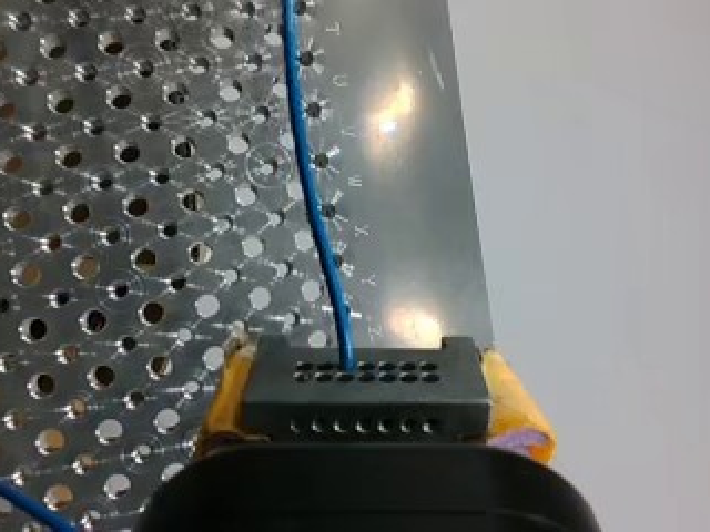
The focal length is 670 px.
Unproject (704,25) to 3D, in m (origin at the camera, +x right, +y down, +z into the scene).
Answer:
(0.159, -0.109, 0.308)

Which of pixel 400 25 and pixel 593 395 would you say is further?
pixel 593 395

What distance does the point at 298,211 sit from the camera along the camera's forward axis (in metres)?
0.258

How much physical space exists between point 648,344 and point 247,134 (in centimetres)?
19.8

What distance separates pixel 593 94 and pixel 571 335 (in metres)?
0.106

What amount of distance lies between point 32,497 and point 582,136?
26.0 centimetres

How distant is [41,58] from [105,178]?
0.155 ft

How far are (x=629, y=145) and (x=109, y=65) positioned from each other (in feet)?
0.714

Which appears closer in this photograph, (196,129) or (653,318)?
(196,129)

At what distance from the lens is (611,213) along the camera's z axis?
0.971 ft

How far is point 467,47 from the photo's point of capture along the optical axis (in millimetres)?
281

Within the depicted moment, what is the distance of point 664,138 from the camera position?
0.991 feet

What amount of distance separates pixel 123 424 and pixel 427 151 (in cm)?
15.6

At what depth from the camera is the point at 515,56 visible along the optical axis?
0.940 ft

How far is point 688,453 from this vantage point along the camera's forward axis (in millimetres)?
304

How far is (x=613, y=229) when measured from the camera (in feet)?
0.971

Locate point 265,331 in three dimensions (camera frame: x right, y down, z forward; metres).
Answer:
(-0.034, 0.025, 0.253)

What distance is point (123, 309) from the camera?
0.796 ft

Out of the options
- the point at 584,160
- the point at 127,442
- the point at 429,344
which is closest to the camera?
the point at 127,442

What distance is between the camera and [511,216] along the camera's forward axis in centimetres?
28.5

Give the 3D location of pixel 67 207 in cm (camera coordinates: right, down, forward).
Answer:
(-10.3, -2.1, 24.1)

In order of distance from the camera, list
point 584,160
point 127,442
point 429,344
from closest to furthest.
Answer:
point 127,442
point 429,344
point 584,160

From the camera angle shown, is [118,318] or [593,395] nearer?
[118,318]
